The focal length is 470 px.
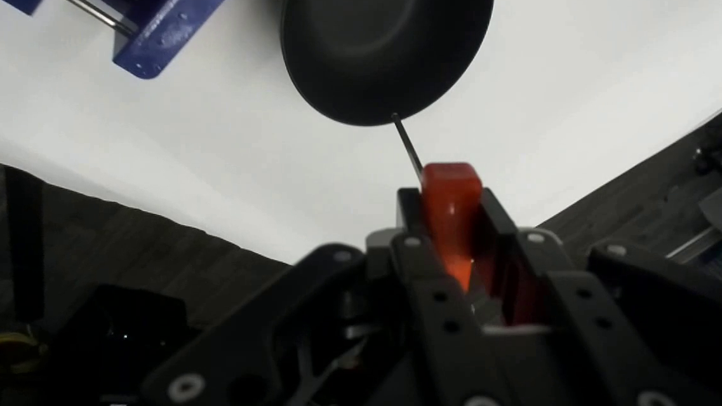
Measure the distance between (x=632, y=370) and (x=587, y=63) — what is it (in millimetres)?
474

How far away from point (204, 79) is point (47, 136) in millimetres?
123

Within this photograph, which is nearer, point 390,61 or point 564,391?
point 564,391

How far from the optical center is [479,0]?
32.2 cm

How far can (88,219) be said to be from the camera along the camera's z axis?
130.0 cm

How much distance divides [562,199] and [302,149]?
388 millimetres

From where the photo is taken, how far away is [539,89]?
1.578 ft

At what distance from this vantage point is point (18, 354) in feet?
4.849

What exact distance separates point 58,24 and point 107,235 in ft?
3.884

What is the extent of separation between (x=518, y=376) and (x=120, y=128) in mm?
373

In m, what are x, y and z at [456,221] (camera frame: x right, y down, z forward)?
(0.032, 0.006, 0.153)

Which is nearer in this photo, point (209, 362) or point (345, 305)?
point (209, 362)

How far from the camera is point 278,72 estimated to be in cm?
38.1

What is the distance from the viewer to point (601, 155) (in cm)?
59.1

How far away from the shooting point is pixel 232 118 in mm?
397

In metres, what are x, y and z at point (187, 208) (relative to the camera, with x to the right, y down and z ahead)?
(-0.164, 0.005, 0.447)

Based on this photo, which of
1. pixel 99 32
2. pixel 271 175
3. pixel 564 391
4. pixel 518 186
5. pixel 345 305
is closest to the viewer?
pixel 564 391

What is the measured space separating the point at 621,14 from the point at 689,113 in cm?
22.9

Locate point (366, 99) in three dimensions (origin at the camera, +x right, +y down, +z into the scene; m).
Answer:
(0.004, -0.080, 0.363)

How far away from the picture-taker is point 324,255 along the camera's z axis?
0.383ft

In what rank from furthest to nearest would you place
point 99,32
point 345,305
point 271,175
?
point 271,175 → point 99,32 → point 345,305

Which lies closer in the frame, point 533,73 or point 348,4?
point 348,4

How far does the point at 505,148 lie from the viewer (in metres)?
0.528
